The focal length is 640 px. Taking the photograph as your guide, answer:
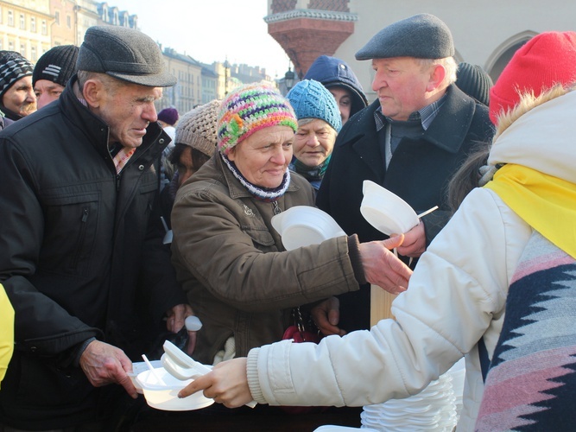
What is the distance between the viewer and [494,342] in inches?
61.3

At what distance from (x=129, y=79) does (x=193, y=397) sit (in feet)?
4.51

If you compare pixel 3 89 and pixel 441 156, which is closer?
pixel 441 156

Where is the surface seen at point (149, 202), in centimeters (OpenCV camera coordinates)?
(-65, -6, 302)

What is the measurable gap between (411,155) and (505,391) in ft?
5.55

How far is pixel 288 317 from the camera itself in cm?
276

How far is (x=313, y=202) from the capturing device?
10.2ft

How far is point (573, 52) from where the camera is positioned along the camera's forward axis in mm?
1803

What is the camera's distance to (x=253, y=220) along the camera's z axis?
2.66m

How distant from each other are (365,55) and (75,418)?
2037 mm

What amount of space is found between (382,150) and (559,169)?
5.78 ft

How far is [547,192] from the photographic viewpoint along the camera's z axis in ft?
4.77

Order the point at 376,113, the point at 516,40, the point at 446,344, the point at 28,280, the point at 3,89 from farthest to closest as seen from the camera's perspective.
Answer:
the point at 516,40 > the point at 3,89 > the point at 376,113 > the point at 28,280 > the point at 446,344

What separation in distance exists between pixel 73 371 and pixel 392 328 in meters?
1.49

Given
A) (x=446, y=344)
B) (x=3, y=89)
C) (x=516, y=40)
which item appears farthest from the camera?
(x=516, y=40)

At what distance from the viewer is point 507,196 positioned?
4.92 feet

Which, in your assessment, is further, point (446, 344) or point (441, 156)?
point (441, 156)

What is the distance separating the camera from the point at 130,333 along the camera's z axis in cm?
294

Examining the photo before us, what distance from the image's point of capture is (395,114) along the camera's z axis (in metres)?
3.02

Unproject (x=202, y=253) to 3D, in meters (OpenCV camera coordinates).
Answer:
(-0.33, 0.15, 2.49)

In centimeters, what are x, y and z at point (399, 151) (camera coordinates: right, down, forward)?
(52, -30, 297)

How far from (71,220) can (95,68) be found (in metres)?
0.64

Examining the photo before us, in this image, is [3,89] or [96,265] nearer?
[96,265]
